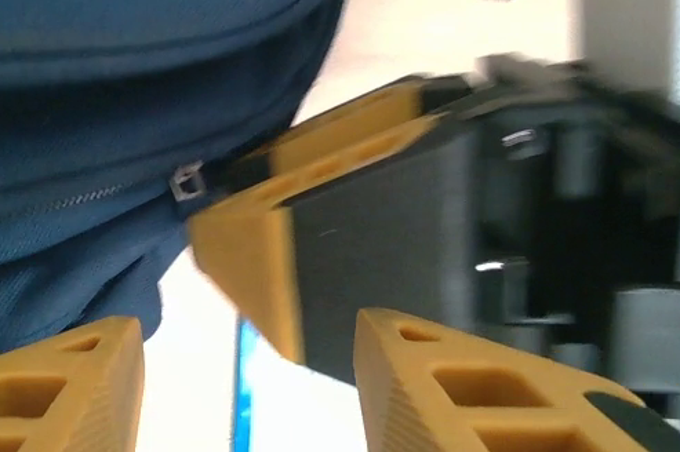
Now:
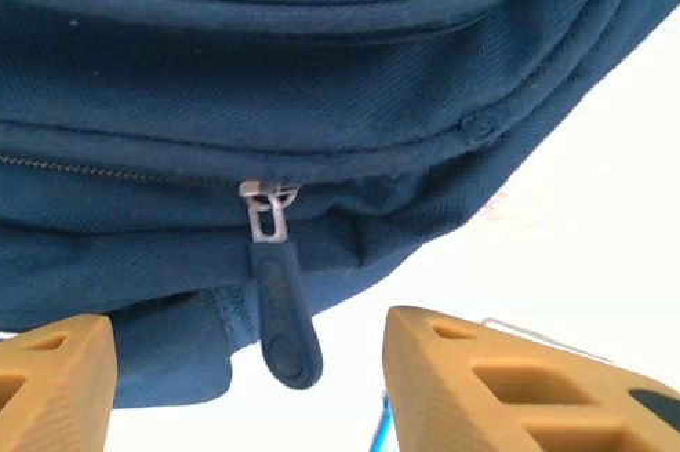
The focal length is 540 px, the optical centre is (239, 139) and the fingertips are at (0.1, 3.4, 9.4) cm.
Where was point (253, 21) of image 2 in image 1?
[199, 56]
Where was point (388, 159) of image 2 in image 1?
[265, 117]
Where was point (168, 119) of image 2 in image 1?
[134, 139]
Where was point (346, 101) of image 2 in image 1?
[234, 88]
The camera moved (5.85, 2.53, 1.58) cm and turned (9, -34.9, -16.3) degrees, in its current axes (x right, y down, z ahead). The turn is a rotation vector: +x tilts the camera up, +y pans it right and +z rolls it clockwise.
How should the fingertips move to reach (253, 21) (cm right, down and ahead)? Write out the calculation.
Same point in image 1: (199, 56)
Lens distortion: small
With the camera's turn undone = (199, 56) rotated by (-9, 34.9, 16.3) degrees = (571, 180)
Shift in x = 571 - 253 = 318 px
Pixels from centre = 571 - 239 = 332 px
Depth = (focal length * move right - pixels from centre * move ahead) / shift = (540 * 5.85 - 332 * 1.58) / 318 = (3159 - 524.56) / 318 = 2634.44 / 318 = 8.3 cm
Right of the camera = (x - centre x) * depth / focal length = (253 - 239) * 8.3 / 540 = 0.2 cm
Down from the camera = (y - centre y) * depth / focal length = (21 - 139) * 8.3 / 540 = -1.8 cm
From the fingertips = (right, down, depth) - fingertips = (0.2, -1.8, 8.3) - (0.1, 3.4, 9.4) = (0.1, -5.2, -1.1) cm
Would the fingertips close on that exact spot? no
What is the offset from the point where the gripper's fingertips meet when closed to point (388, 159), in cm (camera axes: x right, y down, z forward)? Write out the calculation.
Same point in image 1: (265, 117)
Lens distortion: small
With the camera's turn undone = (265, 117) rotated by (-9, 34.9, 16.3) degrees = (646, 277)
Shift in x = 646 - 388 = 258 px
Pixels from centre = 646 - 239 = 407 px
Depth = (focal length * move right - pixels from centre * move ahead) / shift = (540 * 5.85 - 407 * 1.58) / 258 = (3159 - 643.06) / 258 = 2515.94 / 258 = 9.8 cm
Right of the camera = (x - centre x) * depth / focal length = (388 - 239) * 9.8 / 540 = 2.7 cm
Down from the camera = (y - centre y) * depth / focal length = (159 - 139) * 9.8 / 540 = 0.4 cm
From the fingertips = (right, down, depth) - fingertips = (2.7, 0.4, 9.8) - (0.1, 3.4, 9.4) = (2.6, -3.0, 0.4) cm
Would the fingertips close on that exact spot? no
